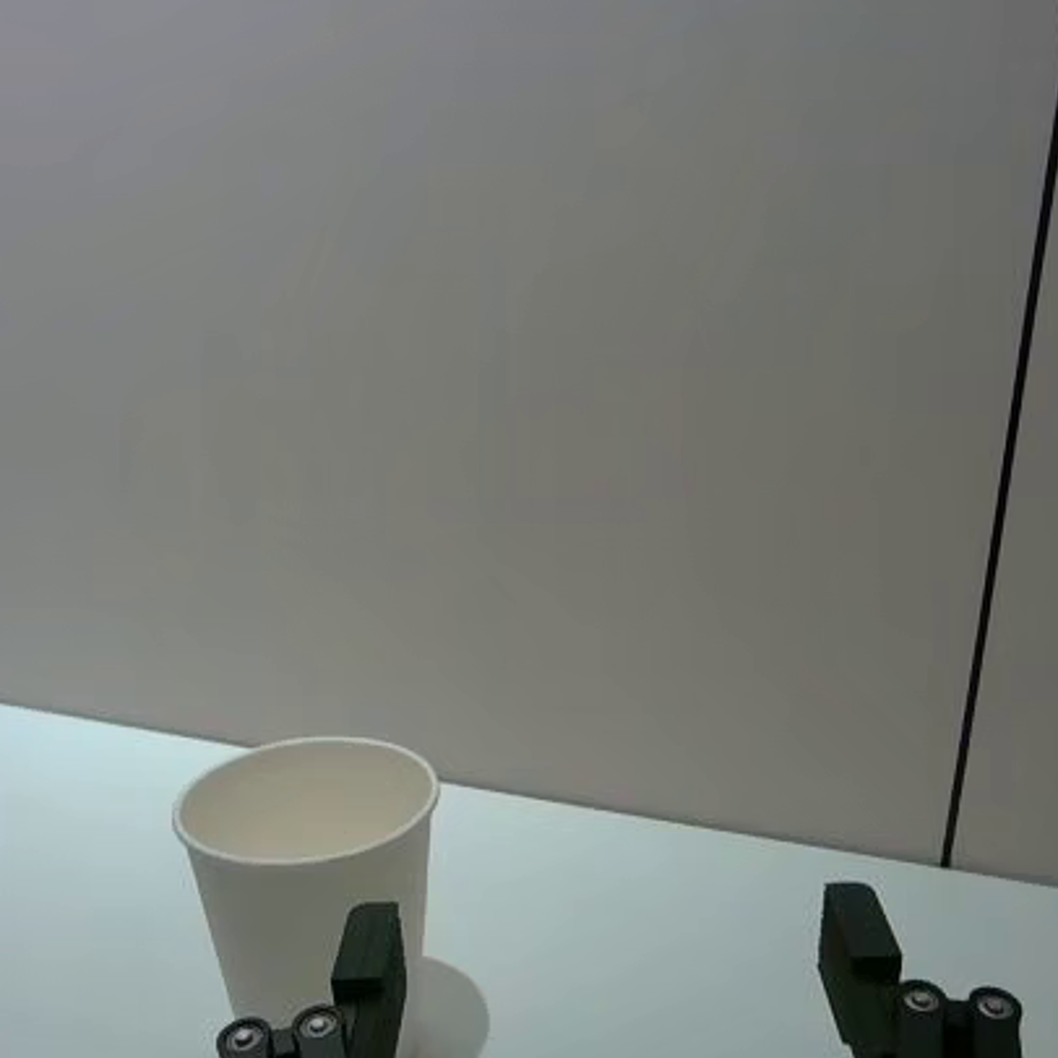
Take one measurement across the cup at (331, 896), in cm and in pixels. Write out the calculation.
Actual size ≈ 7.6 cm
Edge pixels: (197, 882), (422, 906)
Size in pixels = sqrt((422 - 197)^2 + (906 - 882)^2) = 226 px
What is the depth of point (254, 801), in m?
0.382
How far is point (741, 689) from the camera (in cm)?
51.9
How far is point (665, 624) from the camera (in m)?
0.518
